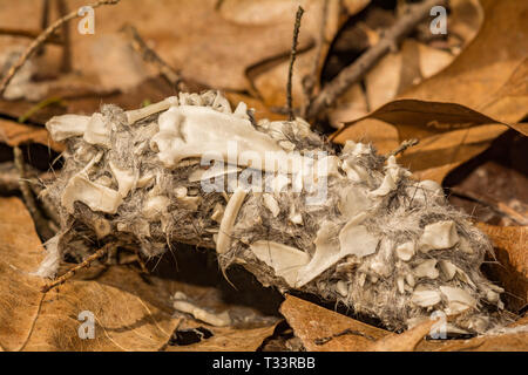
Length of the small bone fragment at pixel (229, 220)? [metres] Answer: 0.012 m.
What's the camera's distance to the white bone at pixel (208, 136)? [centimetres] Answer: 14.9 cm.
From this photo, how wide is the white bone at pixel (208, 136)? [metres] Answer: 0.008 m.
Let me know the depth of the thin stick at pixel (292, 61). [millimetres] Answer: 167 mm.
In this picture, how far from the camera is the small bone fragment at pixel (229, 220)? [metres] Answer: 0.147 m.
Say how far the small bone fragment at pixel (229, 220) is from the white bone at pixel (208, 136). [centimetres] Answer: 1.5 cm.
